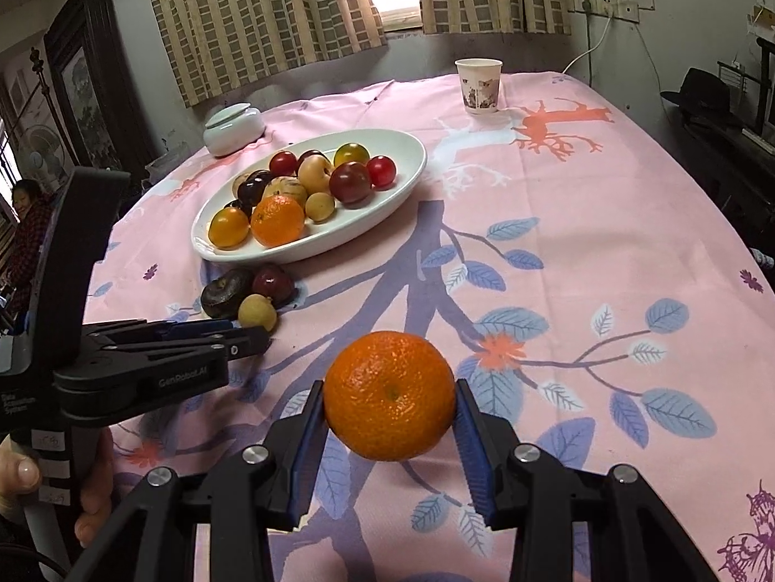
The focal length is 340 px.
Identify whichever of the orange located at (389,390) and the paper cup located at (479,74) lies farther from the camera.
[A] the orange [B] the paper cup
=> [B] the paper cup
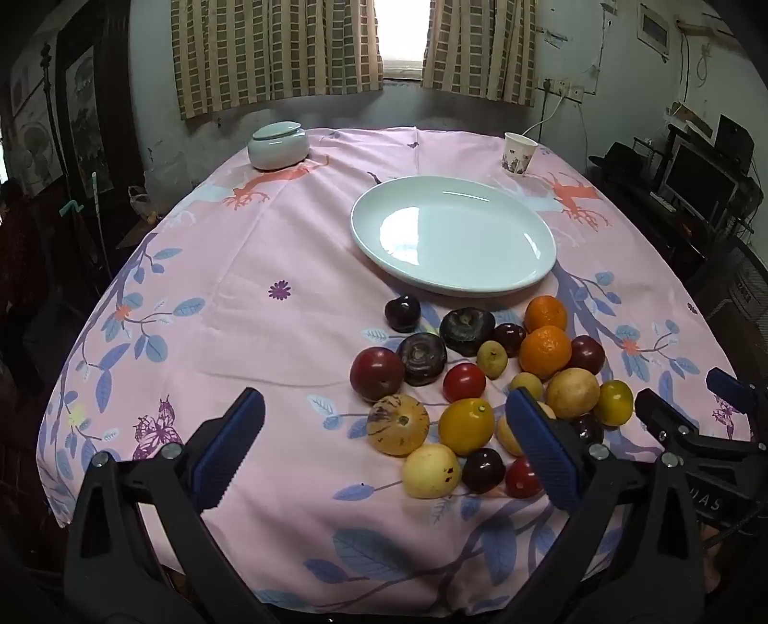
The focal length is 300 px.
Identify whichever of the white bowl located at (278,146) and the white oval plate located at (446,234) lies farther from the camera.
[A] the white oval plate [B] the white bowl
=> [B] the white bowl
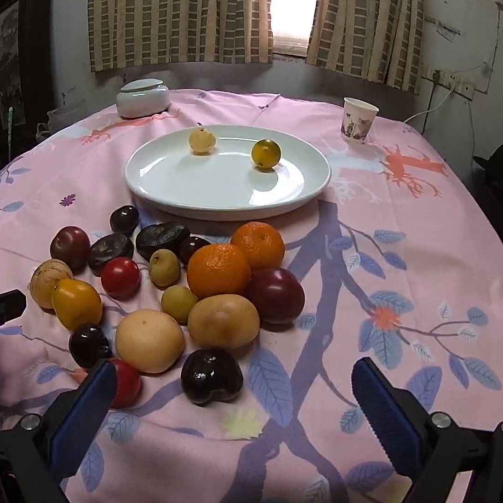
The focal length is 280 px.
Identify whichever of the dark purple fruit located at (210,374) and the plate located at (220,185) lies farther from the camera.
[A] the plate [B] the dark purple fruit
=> [A] the plate
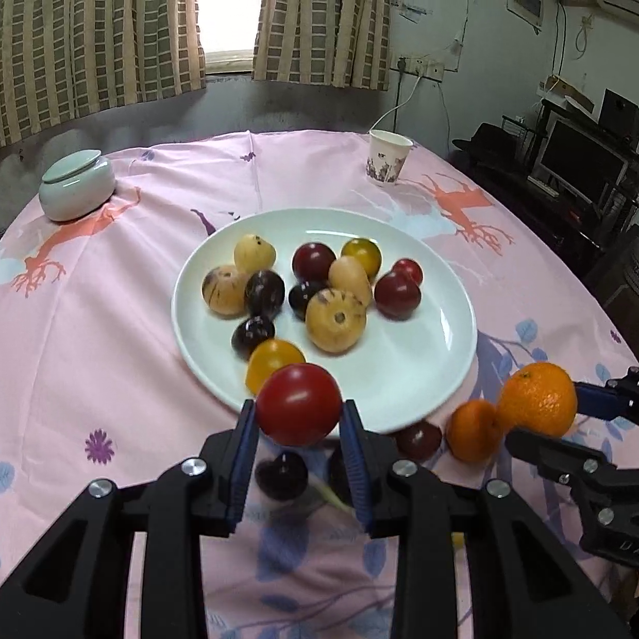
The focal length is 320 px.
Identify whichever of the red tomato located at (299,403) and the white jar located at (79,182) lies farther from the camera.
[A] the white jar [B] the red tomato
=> [A] the white jar
